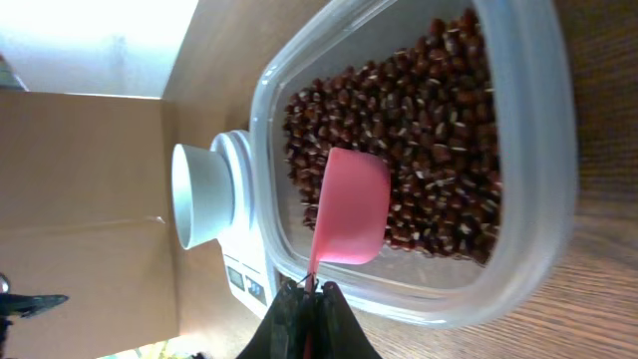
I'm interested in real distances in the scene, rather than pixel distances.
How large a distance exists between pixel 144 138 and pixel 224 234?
90.5 cm

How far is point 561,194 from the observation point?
0.068m

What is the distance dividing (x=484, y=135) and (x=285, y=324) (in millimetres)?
95

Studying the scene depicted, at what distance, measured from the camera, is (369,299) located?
11.9cm

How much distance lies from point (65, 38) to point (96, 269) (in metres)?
0.678

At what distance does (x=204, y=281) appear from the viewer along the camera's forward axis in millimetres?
688

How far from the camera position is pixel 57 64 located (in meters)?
0.830

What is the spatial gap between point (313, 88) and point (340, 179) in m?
0.075

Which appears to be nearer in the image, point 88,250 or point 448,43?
point 448,43

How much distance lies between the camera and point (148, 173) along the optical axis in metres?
1.112

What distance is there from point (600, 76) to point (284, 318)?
0.137 m

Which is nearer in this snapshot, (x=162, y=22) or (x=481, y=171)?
(x=481, y=171)

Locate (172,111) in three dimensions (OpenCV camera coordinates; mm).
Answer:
(-414, -196, 930)

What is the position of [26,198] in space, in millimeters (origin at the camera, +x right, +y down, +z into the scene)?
(-850, 58, 939)

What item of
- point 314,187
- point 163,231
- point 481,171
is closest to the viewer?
point 481,171

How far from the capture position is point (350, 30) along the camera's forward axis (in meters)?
0.132

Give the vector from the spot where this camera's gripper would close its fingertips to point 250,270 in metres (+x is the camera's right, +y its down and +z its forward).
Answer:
(-0.076, 0.071, 0.279)

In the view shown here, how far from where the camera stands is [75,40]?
0.724 m

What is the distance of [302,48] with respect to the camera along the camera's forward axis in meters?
0.151

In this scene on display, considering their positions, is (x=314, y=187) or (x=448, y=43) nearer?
(x=448, y=43)

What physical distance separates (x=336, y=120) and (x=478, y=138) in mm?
74

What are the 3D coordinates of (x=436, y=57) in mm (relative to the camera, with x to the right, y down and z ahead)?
(48, -48, 128)

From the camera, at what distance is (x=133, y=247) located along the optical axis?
1.065 m

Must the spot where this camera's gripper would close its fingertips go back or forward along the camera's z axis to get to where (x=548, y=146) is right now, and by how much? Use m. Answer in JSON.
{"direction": "back", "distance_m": 0.027}

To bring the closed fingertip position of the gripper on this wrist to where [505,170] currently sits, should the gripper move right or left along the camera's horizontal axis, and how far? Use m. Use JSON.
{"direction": "right", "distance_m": 0.043}

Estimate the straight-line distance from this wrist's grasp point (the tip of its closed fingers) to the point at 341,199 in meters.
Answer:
0.039

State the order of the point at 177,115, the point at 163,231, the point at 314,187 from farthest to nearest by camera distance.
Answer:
the point at 163,231 → the point at 177,115 → the point at 314,187
